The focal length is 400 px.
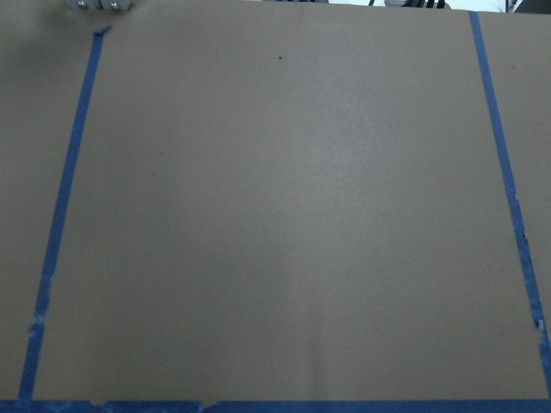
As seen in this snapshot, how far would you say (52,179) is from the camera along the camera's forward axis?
0.34 metres

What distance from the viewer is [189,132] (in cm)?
37.0

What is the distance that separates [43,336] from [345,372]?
22.9 cm

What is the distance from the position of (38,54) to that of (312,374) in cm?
39.3

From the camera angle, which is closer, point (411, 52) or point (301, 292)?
point (301, 292)

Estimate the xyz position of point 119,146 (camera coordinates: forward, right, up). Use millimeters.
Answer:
(361, -143, 53)

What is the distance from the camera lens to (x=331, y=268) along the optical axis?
33.1 centimetres

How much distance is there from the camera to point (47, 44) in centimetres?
39.8

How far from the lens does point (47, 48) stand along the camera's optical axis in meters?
0.40

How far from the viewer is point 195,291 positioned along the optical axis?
31.7cm

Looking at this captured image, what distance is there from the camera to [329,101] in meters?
0.39

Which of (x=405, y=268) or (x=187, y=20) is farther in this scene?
(x=187, y=20)

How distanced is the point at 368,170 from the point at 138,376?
255mm

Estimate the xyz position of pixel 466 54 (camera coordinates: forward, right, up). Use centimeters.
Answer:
(42.5, 20.3, 16.1)

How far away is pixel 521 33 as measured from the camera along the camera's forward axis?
0.44 meters

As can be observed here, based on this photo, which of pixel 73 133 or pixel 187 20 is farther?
pixel 187 20

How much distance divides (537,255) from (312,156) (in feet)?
0.70

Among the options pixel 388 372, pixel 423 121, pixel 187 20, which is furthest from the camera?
pixel 187 20

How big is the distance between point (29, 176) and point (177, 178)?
0.13 metres

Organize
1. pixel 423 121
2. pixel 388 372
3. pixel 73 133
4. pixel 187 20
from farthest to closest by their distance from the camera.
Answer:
pixel 187 20 > pixel 423 121 > pixel 73 133 > pixel 388 372

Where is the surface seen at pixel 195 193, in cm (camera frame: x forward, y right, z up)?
(34.9, -7.1, 1.1)

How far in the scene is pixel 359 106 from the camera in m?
0.39

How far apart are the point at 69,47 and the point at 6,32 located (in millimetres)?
68
